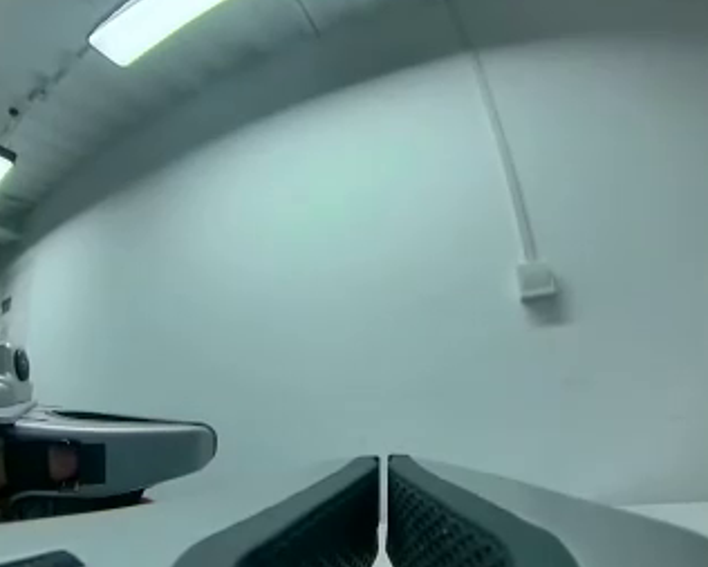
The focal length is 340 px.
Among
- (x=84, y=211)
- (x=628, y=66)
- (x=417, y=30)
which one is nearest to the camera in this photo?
(x=628, y=66)

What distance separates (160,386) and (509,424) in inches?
49.40

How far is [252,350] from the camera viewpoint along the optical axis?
3.578 ft

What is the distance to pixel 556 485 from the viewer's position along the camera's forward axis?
67.8 centimetres

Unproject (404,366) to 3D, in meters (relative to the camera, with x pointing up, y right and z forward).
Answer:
(-0.225, 0.135, 0.893)

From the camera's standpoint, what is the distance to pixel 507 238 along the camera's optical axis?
0.855 meters

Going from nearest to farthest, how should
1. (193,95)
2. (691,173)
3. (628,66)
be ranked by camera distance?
(691,173), (628,66), (193,95)

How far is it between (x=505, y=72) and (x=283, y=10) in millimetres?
946

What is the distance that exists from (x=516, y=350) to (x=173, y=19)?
1.466 m

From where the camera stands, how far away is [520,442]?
2.419 ft

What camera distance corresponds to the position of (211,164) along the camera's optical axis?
1365 millimetres

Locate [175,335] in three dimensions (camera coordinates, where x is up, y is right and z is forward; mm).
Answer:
(-197, -697, 1245)

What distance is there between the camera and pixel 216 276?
1.218 metres

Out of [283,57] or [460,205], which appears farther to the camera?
[283,57]

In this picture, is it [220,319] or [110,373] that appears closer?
[220,319]

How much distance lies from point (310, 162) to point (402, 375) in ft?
2.566

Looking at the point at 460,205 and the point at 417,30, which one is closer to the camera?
the point at 460,205

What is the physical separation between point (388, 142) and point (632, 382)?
0.995 meters

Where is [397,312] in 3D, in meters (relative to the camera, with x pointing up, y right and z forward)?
(-0.081, 0.121, 0.931)

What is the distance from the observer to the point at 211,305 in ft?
3.931

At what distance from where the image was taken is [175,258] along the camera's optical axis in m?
1.328

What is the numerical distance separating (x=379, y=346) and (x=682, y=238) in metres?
0.893

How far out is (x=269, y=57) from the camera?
1.397 meters
